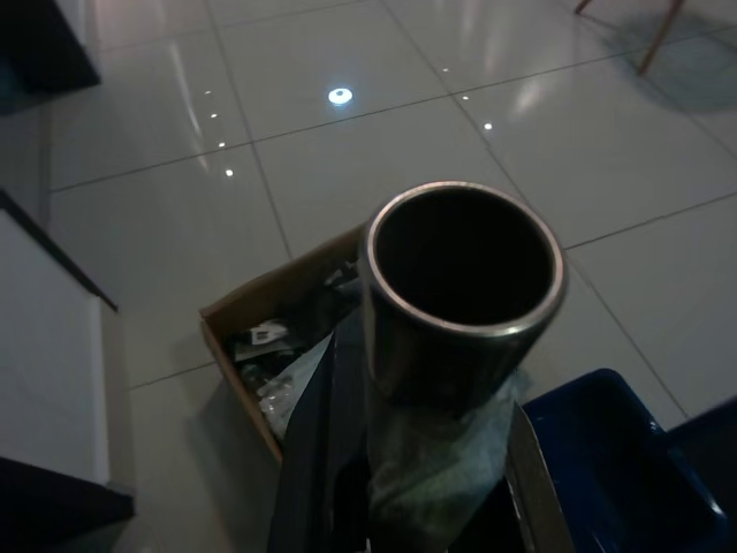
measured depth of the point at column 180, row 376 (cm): 83
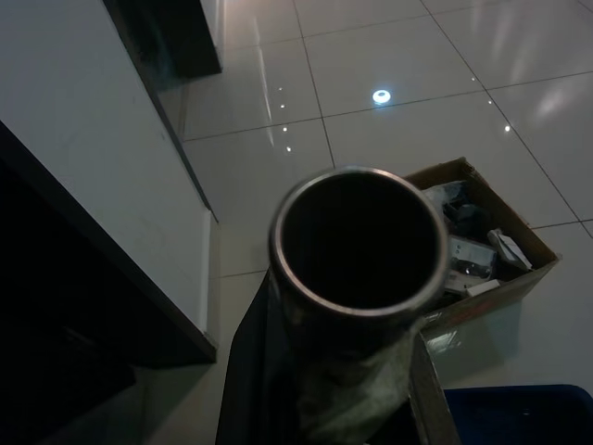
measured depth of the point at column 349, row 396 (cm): 7
